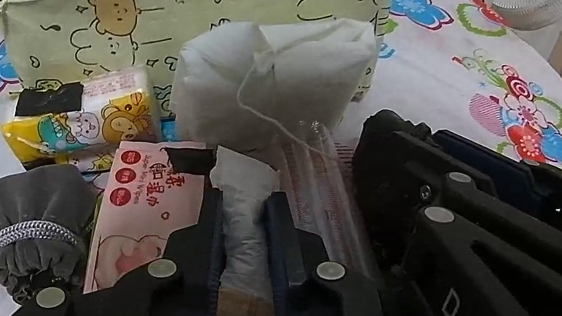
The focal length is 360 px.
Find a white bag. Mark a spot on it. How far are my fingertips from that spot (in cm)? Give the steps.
Where the fingertips would meet: at (240, 200), depth ≈ 13.1 cm
White bag: at (248, 81), depth ≈ 13.0 cm
Forward = object depth − fingertip depth = 13.0 − 13.1 = -0.1 cm
Right of the fingertips ≈ 0.3 cm
Down from the fingertips ≈ -4.4 cm
Straight-line distance = √(forward² + right² + down²) = √((-0.1)² + 0.3² + (-4.4)²) = 4.4 cm
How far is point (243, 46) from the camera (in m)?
0.13
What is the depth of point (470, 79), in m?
0.24
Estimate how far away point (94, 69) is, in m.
0.16
